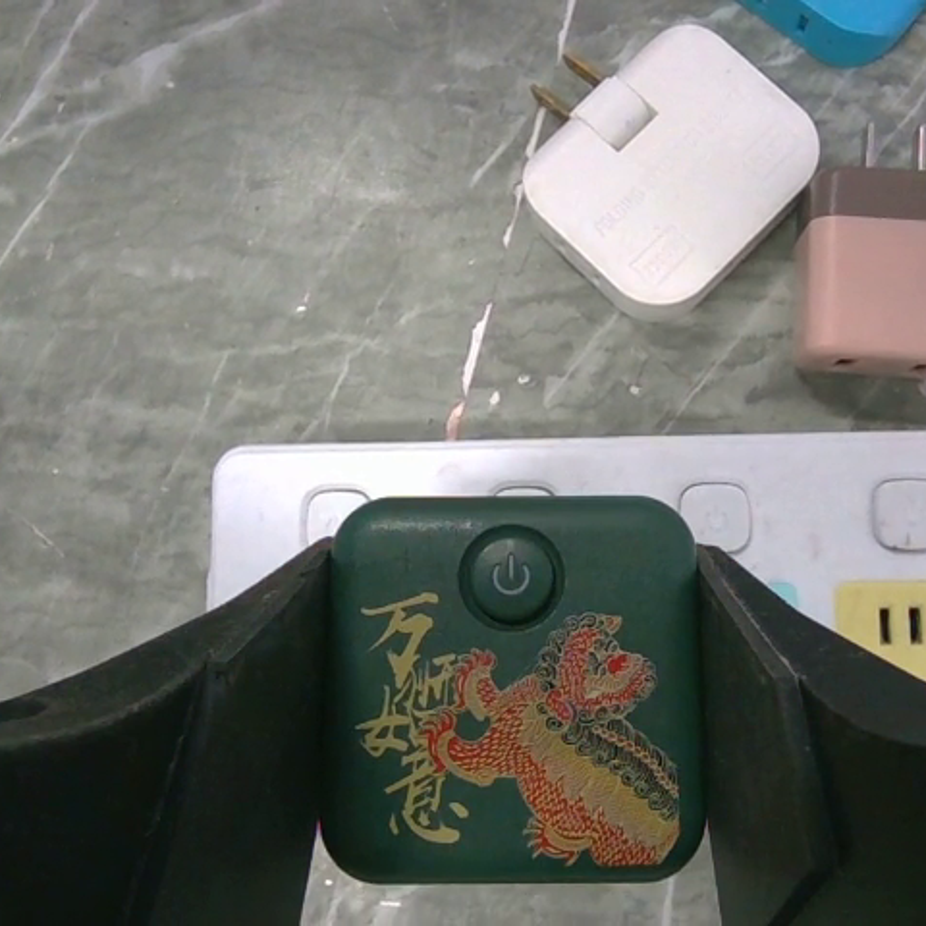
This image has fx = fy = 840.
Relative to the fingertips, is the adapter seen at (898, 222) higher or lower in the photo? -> higher
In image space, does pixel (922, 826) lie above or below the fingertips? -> below
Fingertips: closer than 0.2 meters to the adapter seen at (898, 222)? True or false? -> true
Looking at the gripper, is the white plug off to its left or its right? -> right
